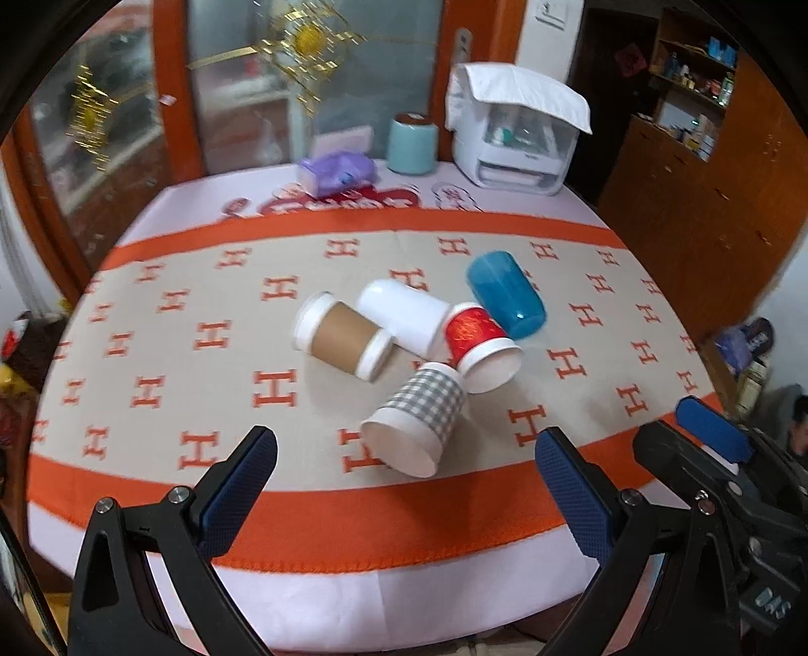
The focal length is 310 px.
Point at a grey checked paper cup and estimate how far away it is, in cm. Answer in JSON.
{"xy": [419, 422], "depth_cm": 22.7}
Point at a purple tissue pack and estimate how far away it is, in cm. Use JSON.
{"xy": [336, 174], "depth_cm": 51.7}
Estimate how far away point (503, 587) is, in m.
0.20
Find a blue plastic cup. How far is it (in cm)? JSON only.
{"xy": [508, 295], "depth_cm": 34.1}
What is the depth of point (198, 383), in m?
0.29
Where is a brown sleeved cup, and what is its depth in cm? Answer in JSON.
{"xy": [344, 341], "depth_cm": 28.1}
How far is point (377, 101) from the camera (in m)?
0.58
